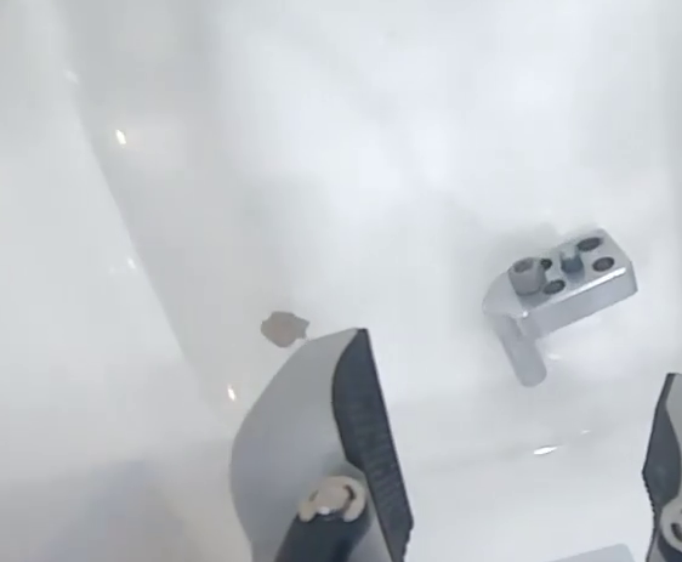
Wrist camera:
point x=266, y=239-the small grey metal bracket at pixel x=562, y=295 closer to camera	the small grey metal bracket at pixel x=562, y=295
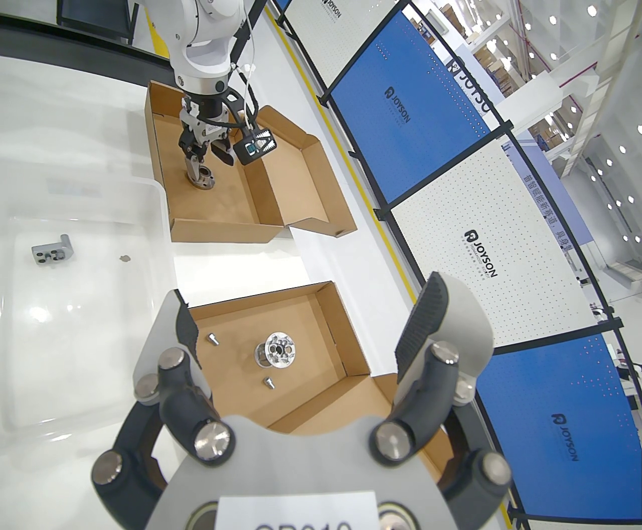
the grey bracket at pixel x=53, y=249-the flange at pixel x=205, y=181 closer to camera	the grey bracket
